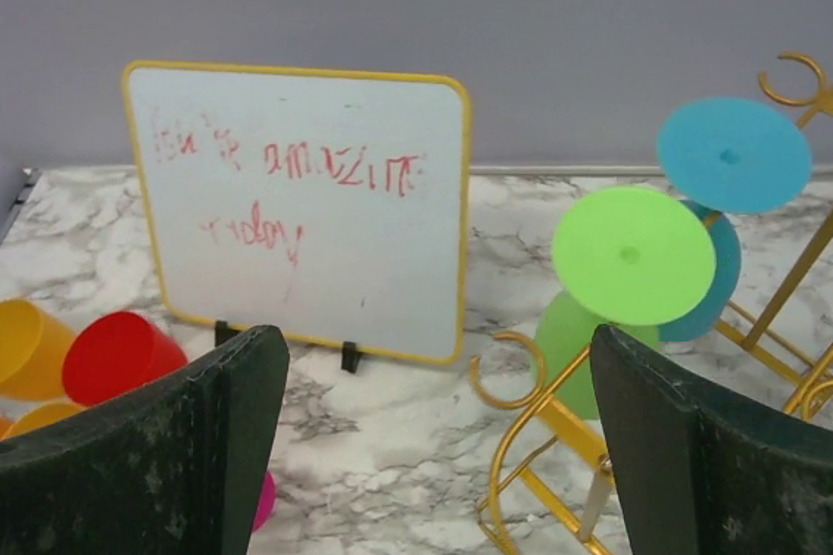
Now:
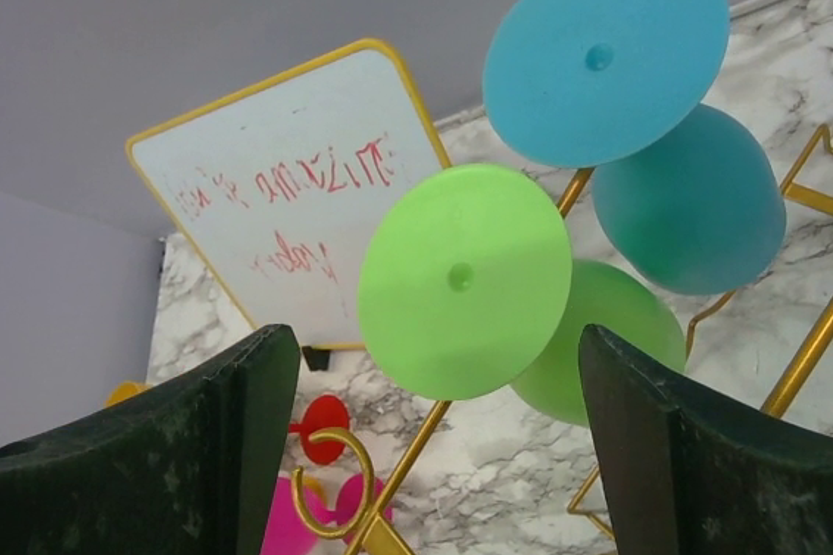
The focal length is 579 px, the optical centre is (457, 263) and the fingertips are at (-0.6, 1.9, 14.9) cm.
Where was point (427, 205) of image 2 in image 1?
[610, 206]
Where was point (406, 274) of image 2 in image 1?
[589, 244]
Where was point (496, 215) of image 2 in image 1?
[660, 224]
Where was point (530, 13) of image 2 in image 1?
[689, 116]
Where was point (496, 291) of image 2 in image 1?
[655, 269]
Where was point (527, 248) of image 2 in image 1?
[680, 248]
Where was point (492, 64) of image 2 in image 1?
[663, 136]
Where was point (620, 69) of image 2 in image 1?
[742, 167]
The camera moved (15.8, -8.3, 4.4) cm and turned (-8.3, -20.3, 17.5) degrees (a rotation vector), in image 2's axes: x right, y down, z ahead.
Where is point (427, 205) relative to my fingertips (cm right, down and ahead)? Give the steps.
In image 1: (610, 206)
Lens distortion: small
Corrected for the turn = (610, 206) rotated by (8.3, 20.3, -17.5) degrees = (825, 13)
Parallax in x = 825 - 427 = 398 px
Pixels from centre = 825 - 457 = 368 px
Depth = (focal length * move right - pixels from centre * move ahead) / parallax = (579 * 15.8 - 368 * 4.4) / 398 = (9148.2 - 1619.2) / 398 = 7529 / 398 = 18.9 cm
Right of the camera = (x - centre x) * depth / focal length = (427 - 457) * 18.9 / 579 = -1.0 cm
Down from the camera = (y - centre y) * depth / focal length = (205 - 263) * 18.9 / 579 = -1.9 cm
Offset = (right, down, depth) - fingertips = (-1.0, -1.9, 18.9) - (-0.6, 1.9, 14.9) = (-0.4, -3.8, 4.0) cm
Between the fingers? no
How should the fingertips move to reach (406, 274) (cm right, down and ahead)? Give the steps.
In image 1: (589, 244)
Lens distortion: small
Corrected for the turn = (589, 244) rotated by (8.3, 20.3, -17.5) degrees = (809, 68)
Parallax in x = 809 - 406 = 403 px
Pixels from centre = 809 - 457 = 352 px
Depth = (focal length * move right - pixels from centre * move ahead) / parallax = (579 * 15.8 - 352 * 4.4) / 403 = (9148.2 - 1548.8) / 403 = 7599.4 / 403 = 18.9 cm
Right of the camera = (x - centre x) * depth / focal length = (406 - 457) * 18.9 / 579 = -1.7 cm
Down from the camera = (y - centre y) * depth / focal length = (274 - 263) * 18.9 / 579 = 0.4 cm
Offset = (right, down, depth) - fingertips = (-1.7, 0.4, 18.9) - (-0.6, 1.9, 14.9) = (-1.1, -1.5, 4.0) cm
Between the fingers? no
